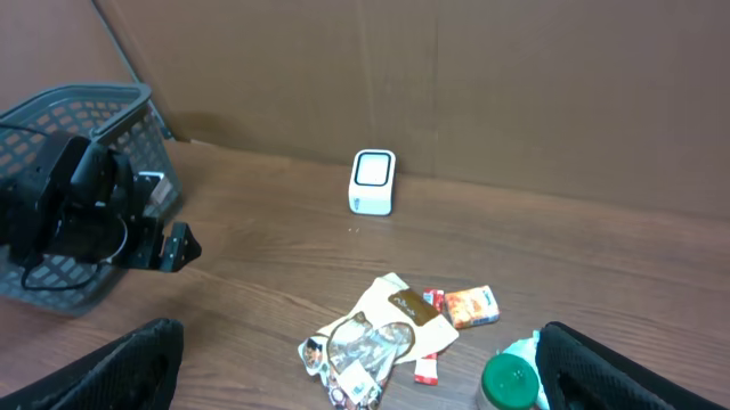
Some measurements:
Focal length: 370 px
Moving straight along its axis, the tool tip reaches the level of the green-lidded jar at column 510, row 382 after 9.7 inches.
With the gripper as reference, the green-lidded jar at column 510, row 382 sits to the right.
In the camera picture, the vertical way to aim at the green-lidded jar at column 510, row 382 is down.
